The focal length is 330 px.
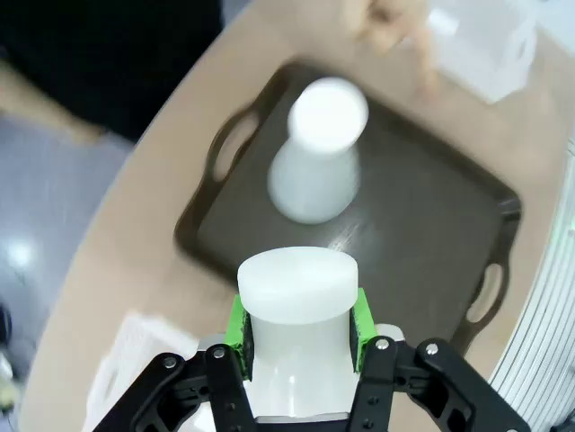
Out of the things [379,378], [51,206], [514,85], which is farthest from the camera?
[51,206]

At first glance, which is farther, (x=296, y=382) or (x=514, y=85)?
(x=514, y=85)

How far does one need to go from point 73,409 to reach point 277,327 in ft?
1.51

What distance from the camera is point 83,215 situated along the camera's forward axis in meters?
1.25

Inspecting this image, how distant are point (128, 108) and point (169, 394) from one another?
479 millimetres

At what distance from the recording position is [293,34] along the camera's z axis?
1.387 feet

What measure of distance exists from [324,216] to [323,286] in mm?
254

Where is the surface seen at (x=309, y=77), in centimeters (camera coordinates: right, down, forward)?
(3.0, -18.6, 39.9)

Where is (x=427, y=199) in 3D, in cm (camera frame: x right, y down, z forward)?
(18.0, -2.7, 39.0)

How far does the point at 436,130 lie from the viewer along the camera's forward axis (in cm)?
40.6

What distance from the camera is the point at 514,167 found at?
400 millimetres

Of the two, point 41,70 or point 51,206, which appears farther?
point 51,206

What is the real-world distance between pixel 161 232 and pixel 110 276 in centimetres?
9.5

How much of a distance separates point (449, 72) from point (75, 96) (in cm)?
55.5

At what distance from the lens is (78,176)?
1.28m

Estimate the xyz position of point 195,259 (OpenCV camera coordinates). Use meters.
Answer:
(-0.103, 0.044, 0.359)

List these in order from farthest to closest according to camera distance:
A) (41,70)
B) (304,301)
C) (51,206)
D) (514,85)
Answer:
(51,206) → (514,85) → (41,70) → (304,301)

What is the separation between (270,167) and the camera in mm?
391

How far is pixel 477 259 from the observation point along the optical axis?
38.0 cm

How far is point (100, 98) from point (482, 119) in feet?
1.87

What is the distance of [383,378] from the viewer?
0.09 metres

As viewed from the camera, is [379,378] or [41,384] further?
[41,384]

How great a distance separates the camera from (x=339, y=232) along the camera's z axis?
1.262 feet
